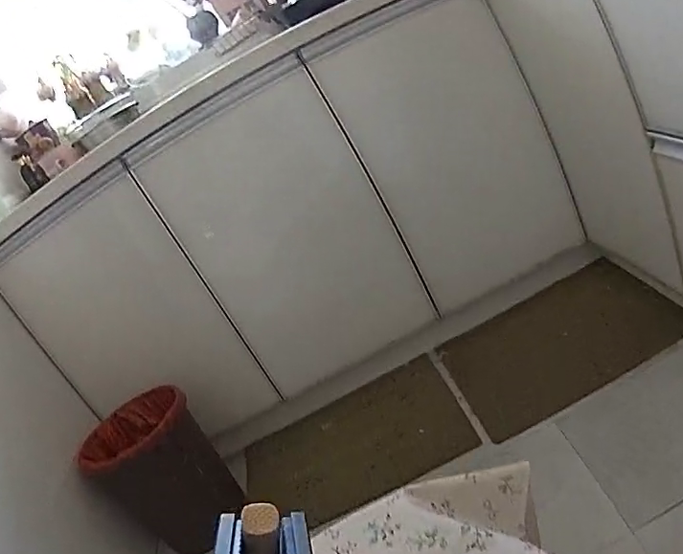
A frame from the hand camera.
Query: Compare the depth of point <91, 496> and point <343, 347>; which is closer to the camera? Reply in plain English.
Result: The nearer one is point <91, 496>.
Query: Estimate the distance from the camera to point <553, 263>. No need to be exact. Reply in plain English.
Result: Depth: 1.3 m.
Query: Camera-to-point <653, 459> range? No need to be exact. Reply in plain English.
Result: Depth: 0.8 m.
Query: If you stretched a string from point <553, 263> straight to point <653, 459>, how long would it be? No need to be exact. Reply in plain English.
Result: It comes to 0.6 m.
Query: In the actual world, point <462, 376> is how far from point <294, 281>? No need to be exact. Reply in plain English.
Result: 0.4 m or so.
Query: Now find how far point <91, 496> is from point <421, 438>. No need to be exact. Reply in plain English.
Result: I get 0.7 m.
Query: How far back from the lens is point <421, 438>? No need to be exact. Reply in plain English.
Result: Looks like 1.1 m.
